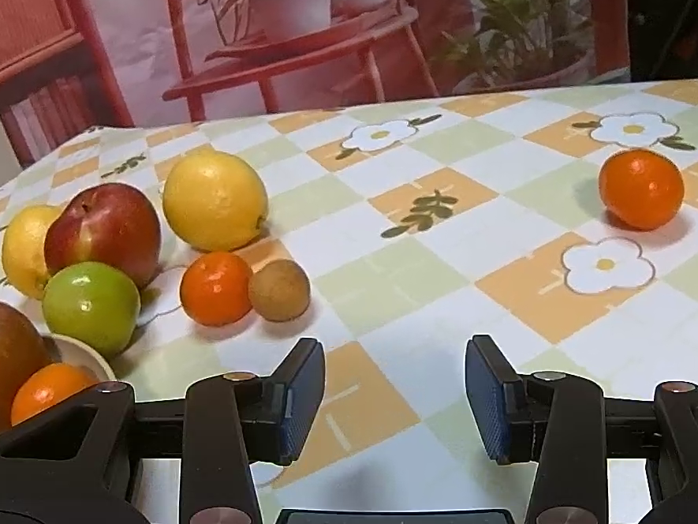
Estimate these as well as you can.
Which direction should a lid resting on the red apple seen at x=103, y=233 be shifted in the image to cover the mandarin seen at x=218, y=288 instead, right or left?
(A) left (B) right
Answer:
(B) right
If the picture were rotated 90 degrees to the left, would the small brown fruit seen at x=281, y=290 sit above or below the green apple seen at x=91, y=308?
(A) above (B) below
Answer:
(A) above
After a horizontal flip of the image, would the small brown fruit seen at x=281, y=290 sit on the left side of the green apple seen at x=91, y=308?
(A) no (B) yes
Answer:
(B) yes
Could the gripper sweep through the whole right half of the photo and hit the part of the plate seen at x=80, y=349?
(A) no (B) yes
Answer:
(A) no
